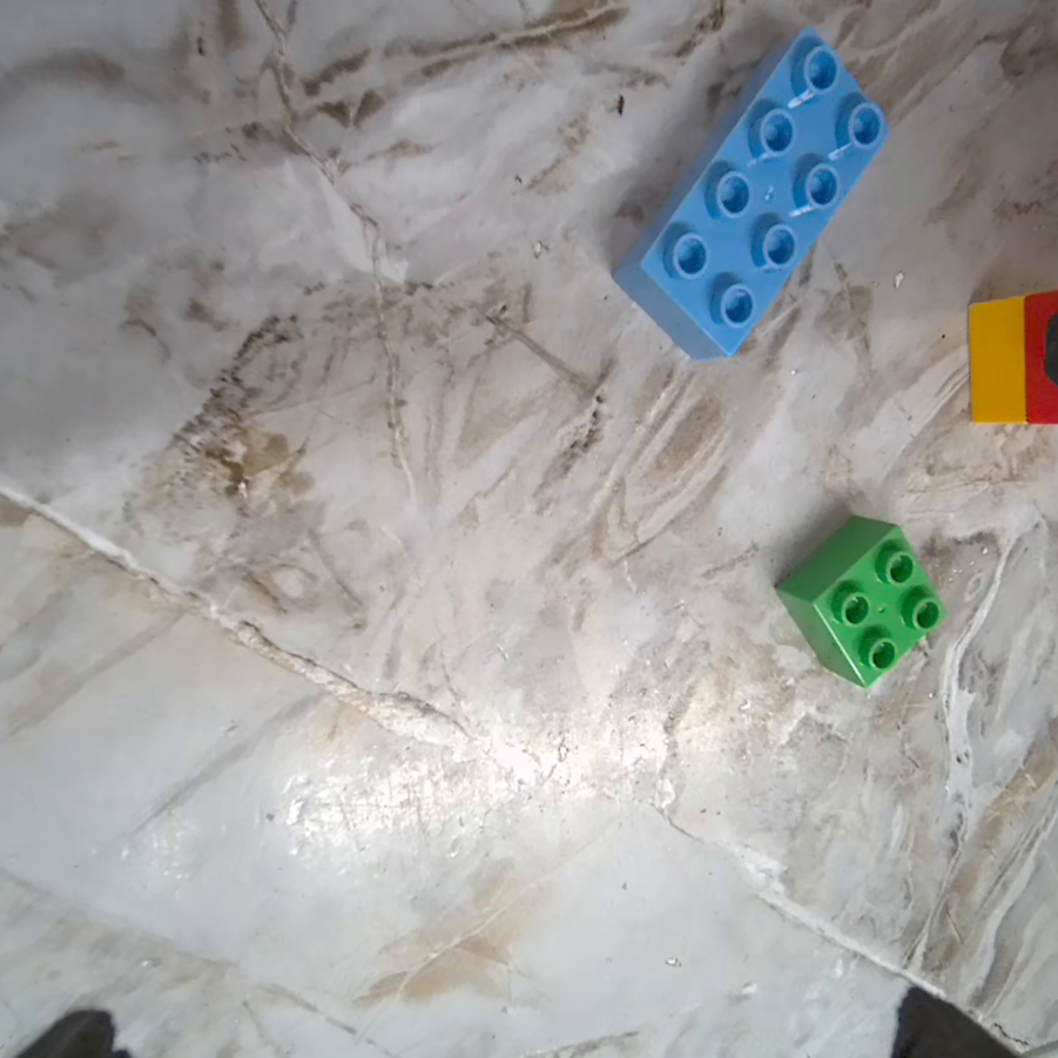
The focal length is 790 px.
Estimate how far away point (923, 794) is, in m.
0.26
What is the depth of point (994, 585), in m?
0.25
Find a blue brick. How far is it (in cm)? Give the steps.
Pixel: (768, 184)
Edges: (700, 156), (816, 239)
Size in the image = sqrt((816 - 700)**2 + (239 - 156)**2) = 143 px
Actual size ~ 3.5 cm
Distance = focal length * actual size / size in the image = 790 * 3.5 / 143 = 19.3 cm
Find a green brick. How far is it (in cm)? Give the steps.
Pixel: (862, 601)
Edges: (818, 549), (908, 650)
Size in the image = sqrt((908 - 818)**2 + (650 - 549)**2) = 135 px
Actual size ~ 3.6 cm
Distance = focal length * actual size / size in the image = 790 * 3.6 / 135 = 21.1 cm
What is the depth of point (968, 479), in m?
0.24
